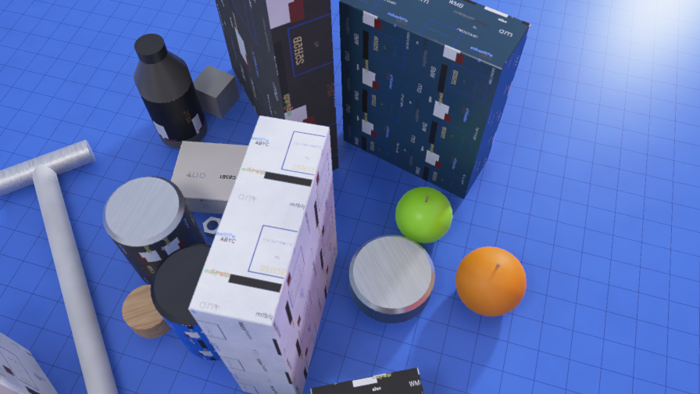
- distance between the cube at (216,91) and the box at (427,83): 27 cm
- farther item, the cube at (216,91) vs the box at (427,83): the cube
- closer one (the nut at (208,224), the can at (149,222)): the can
